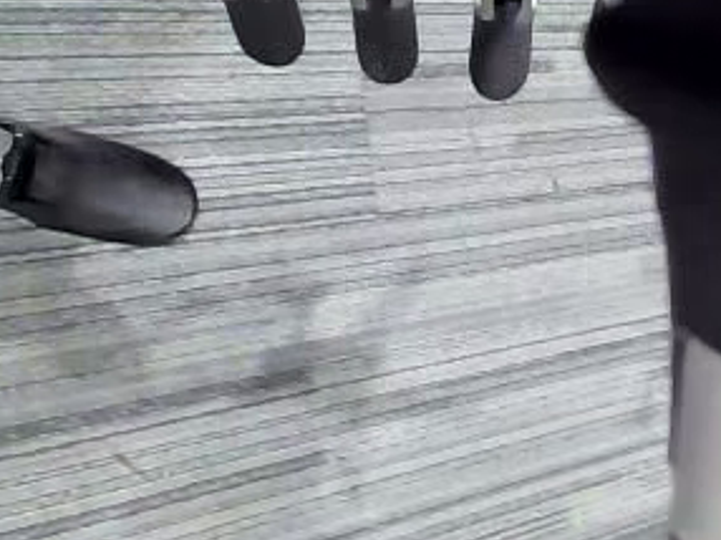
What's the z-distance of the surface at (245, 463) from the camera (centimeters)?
58.0 centimeters
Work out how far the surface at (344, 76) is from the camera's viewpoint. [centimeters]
57.6 centimeters
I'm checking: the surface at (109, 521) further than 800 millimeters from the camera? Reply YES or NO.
NO
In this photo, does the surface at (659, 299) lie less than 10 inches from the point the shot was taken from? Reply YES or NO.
NO
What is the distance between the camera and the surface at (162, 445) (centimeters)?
56.6 centimeters
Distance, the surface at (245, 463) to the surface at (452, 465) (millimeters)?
161 millimeters
